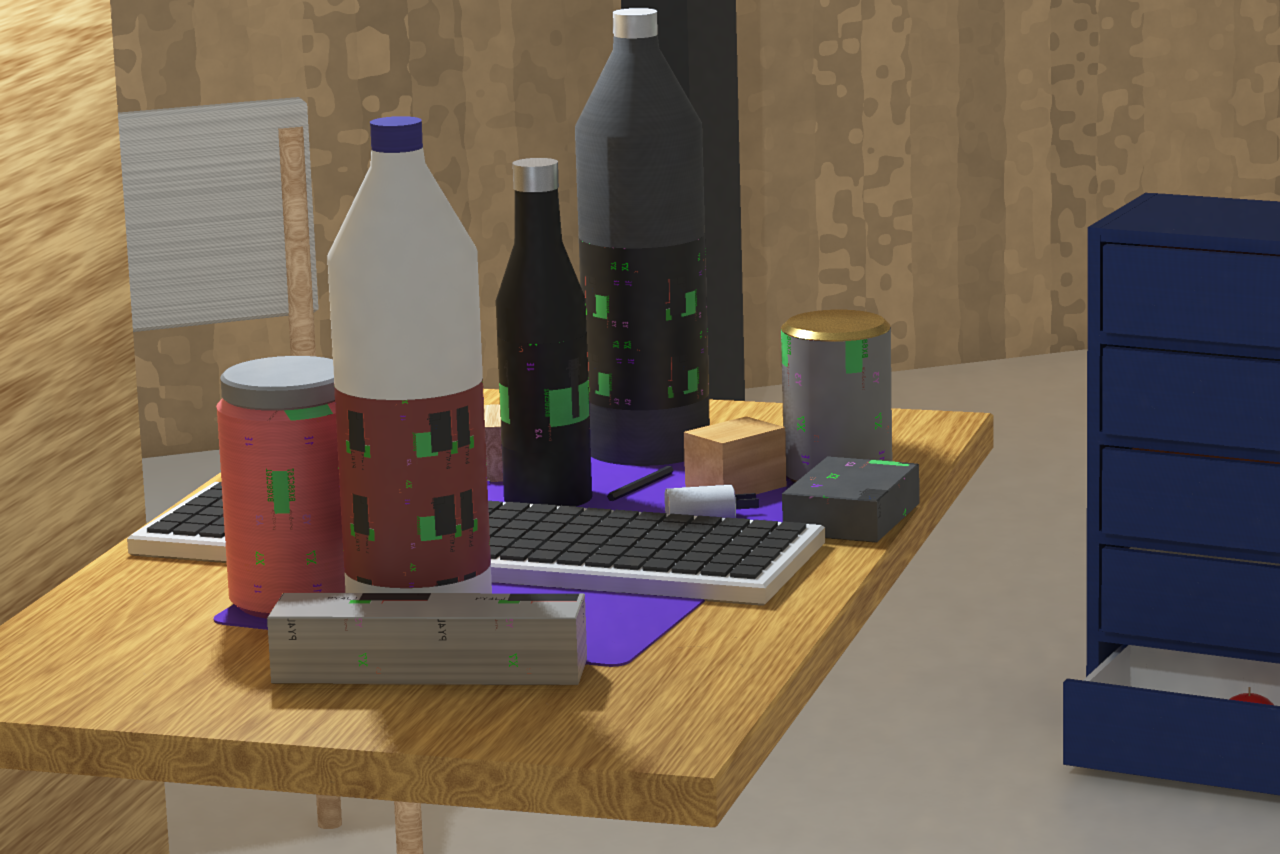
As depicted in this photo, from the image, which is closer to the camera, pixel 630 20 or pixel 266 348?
pixel 630 20

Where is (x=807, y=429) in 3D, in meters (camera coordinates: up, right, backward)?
(-0.002, 0.113, -2.411)

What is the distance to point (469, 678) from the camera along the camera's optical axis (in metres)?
2.06

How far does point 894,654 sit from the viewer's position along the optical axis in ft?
15.32

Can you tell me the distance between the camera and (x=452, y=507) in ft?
6.91

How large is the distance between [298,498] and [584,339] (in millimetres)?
298

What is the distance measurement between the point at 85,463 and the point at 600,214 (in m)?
0.51

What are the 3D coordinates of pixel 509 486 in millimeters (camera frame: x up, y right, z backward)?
(-40, -88, -2405)

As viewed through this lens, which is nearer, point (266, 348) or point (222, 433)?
point (222, 433)

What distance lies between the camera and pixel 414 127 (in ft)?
6.80

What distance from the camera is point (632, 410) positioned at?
8.147ft

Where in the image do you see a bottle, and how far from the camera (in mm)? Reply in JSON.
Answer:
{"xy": [642, 253], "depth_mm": 2452}

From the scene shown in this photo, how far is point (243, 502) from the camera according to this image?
217.1 cm

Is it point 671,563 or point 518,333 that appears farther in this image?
point 518,333

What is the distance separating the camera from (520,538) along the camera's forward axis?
229.3cm

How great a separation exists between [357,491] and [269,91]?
3.57 m

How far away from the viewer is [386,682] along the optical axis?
6.782ft

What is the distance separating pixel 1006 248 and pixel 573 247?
30.43 inches
